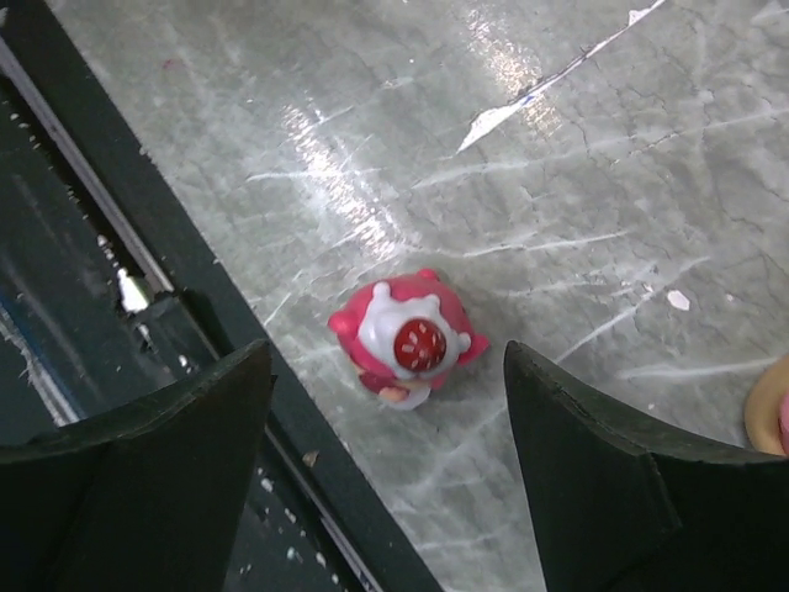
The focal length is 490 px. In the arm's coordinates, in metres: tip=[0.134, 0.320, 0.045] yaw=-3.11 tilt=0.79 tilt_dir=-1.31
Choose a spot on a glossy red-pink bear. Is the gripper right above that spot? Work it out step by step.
Glossy red-pink bear: pixel (403, 332)
Where the gripper would land: (386, 353)
Offset right in the picture ≈ 0.011 m
Offset up in the picture ≈ 0.012 m
Picture right, in the arm's axes = (cos(yaw), sin(yaw)) = (cos(-3.11), sin(-3.11)) = (-1.000, -0.032)
Picture up, in the arm's axes = (-sin(yaw), cos(yaw)) = (0.032, -1.000)
Move = offset right × picture right + offset up × picture up = 0.011 × (-1.000, -0.032) + 0.012 × (0.032, -1.000) = (-0.011, -0.012) m
Goal = tip + move = (0.134, 0.320) + (-0.011, -0.012) = (0.123, 0.308) m
Length of the move = √((-0.011)² + (-0.012)²) = 0.016 m
Lined up (within 0.02 m)? 0.016 < 0.02, so yes
